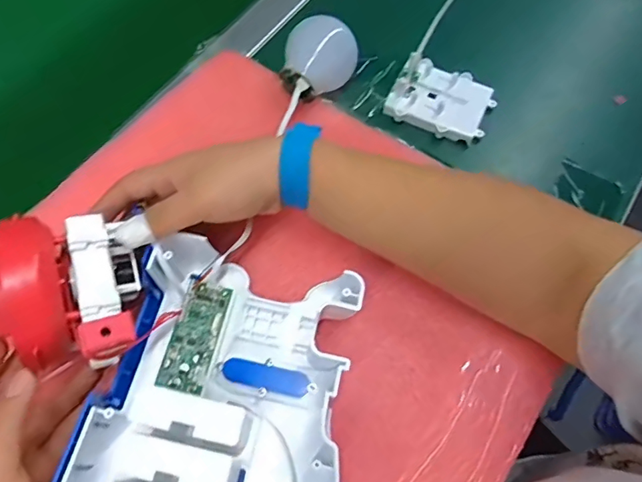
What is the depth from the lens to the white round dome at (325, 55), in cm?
41.9
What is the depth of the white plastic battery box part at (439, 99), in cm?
42.7
